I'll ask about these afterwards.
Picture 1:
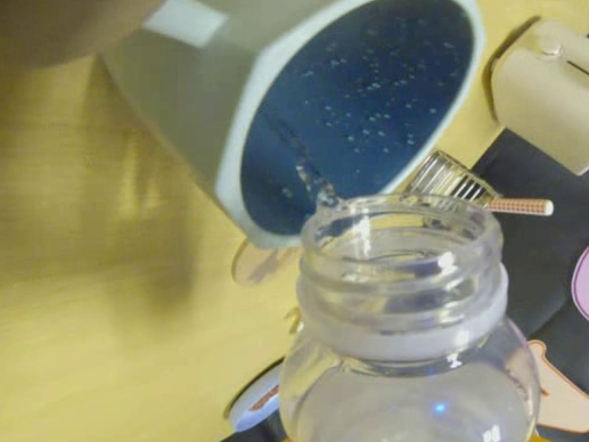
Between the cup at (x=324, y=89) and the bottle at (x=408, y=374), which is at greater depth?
The cup
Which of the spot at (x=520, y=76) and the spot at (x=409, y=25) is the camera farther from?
The spot at (x=520, y=76)
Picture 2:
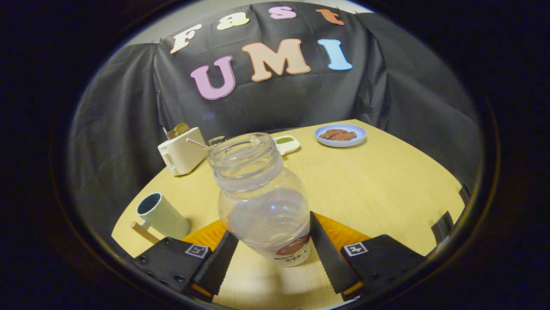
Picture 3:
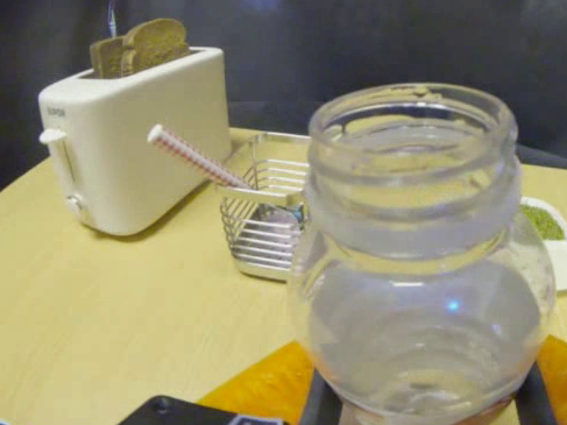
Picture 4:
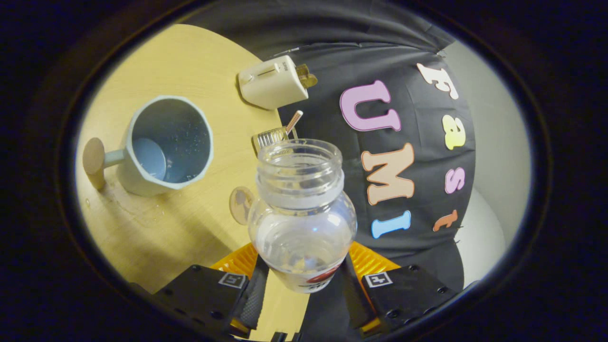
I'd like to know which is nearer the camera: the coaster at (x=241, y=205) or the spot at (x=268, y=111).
The coaster at (x=241, y=205)
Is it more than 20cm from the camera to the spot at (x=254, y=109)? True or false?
True
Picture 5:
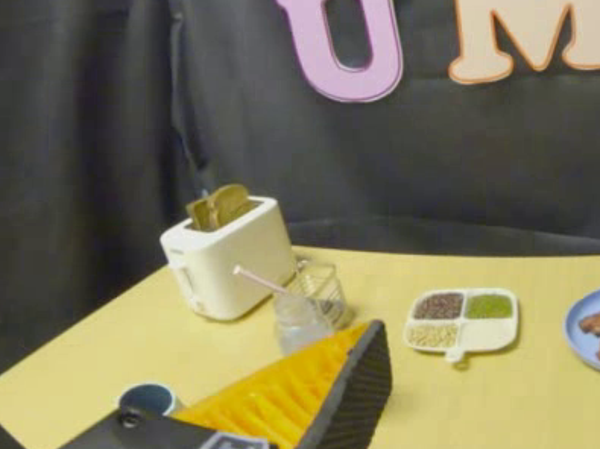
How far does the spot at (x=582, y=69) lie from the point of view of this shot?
~69.0cm
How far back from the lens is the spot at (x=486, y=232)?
~95.9cm
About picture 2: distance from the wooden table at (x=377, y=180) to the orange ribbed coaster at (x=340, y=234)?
~23.7cm
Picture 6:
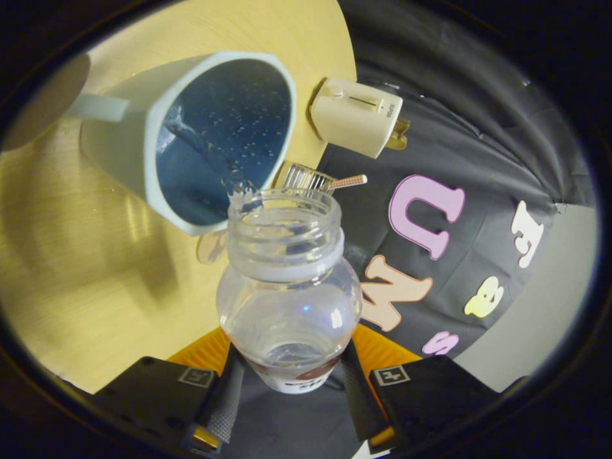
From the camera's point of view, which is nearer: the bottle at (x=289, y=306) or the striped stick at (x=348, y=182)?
The bottle
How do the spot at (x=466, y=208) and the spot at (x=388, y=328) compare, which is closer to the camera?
The spot at (x=466, y=208)
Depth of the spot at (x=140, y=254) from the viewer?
~16.5cm
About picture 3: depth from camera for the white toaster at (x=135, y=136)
~33.6cm
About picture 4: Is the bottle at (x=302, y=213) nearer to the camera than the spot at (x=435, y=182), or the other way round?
The bottle at (x=302, y=213)
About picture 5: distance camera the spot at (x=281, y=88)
~109.0cm
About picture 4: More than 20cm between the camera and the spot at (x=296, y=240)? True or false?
False
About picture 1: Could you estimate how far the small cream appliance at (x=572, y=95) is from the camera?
~27.2cm
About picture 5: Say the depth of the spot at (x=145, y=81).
~121.0cm
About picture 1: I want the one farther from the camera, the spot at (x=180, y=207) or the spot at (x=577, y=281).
The spot at (x=577, y=281)
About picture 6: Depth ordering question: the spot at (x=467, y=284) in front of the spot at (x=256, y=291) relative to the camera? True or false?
False
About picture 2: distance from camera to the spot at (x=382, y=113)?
~68.1cm
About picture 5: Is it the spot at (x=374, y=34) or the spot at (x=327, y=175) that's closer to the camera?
The spot at (x=374, y=34)
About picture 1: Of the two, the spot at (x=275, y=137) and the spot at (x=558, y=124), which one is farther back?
The spot at (x=558, y=124)
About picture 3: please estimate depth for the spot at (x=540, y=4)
~40.1cm
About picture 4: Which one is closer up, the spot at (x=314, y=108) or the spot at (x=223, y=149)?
The spot at (x=223, y=149)
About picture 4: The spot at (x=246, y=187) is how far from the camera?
~30.6cm
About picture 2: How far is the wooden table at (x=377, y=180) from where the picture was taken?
~25.4cm
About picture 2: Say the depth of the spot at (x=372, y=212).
~19.1cm
